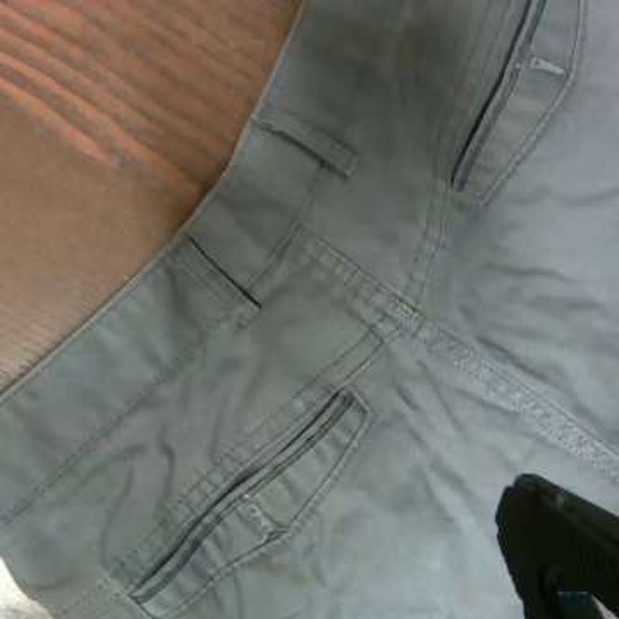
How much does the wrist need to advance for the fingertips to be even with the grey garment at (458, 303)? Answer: 179 mm forward.
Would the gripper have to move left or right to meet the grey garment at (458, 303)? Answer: The answer is right.
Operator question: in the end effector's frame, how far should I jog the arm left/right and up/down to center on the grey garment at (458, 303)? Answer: Move the gripper 109 mm right and 46 mm down.
